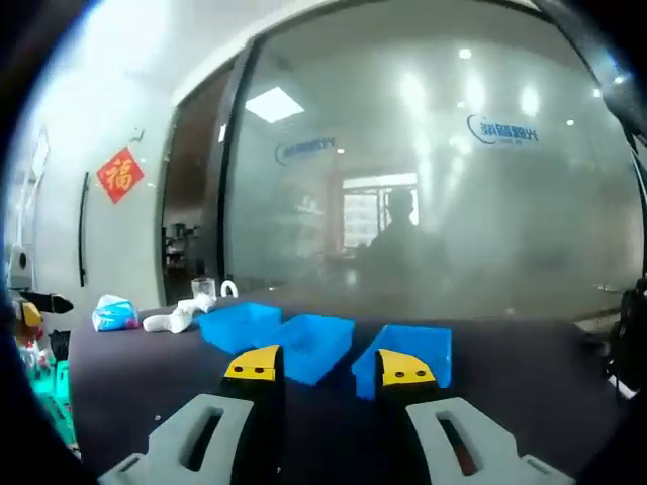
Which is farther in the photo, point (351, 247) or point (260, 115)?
point (260, 115)

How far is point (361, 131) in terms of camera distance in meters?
0.579

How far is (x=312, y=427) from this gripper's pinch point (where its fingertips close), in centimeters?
15.2

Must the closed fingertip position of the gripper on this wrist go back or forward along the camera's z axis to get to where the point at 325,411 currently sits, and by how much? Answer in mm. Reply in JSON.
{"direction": "forward", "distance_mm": 74}

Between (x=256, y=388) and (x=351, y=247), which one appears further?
(x=351, y=247)

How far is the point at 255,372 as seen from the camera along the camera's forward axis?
0.238 ft

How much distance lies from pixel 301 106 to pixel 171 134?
1.410 meters

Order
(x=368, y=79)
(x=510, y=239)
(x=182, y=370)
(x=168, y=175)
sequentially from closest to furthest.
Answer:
(x=182, y=370)
(x=510, y=239)
(x=368, y=79)
(x=168, y=175)

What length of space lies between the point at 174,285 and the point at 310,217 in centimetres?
127.2

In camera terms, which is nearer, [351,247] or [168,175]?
[351,247]

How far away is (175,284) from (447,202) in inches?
64.59

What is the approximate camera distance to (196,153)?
1.016 metres

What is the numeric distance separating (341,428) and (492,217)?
55.8 cm

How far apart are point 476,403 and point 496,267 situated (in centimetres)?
39.6

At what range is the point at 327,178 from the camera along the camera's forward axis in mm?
636

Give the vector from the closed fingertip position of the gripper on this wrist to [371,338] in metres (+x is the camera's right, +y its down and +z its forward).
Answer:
(0.069, 0.135, 0.290)

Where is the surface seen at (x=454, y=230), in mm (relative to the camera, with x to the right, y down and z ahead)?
(311, -46, 488)

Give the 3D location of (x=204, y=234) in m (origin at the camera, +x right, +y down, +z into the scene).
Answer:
(-0.578, -0.061, 0.835)

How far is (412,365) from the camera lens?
81 mm

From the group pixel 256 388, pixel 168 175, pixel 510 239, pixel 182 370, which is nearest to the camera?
pixel 256 388

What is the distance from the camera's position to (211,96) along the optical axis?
991 millimetres

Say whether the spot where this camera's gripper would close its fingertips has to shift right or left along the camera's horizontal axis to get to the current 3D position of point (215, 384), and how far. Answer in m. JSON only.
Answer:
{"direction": "left", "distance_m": 0.182}

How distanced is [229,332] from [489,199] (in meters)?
0.665

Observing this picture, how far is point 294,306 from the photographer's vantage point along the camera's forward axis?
66.3 centimetres

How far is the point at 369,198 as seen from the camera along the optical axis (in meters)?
0.583

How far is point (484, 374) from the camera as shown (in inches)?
8.70

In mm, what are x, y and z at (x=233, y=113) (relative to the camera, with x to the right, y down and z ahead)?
(-491, -660, 808)
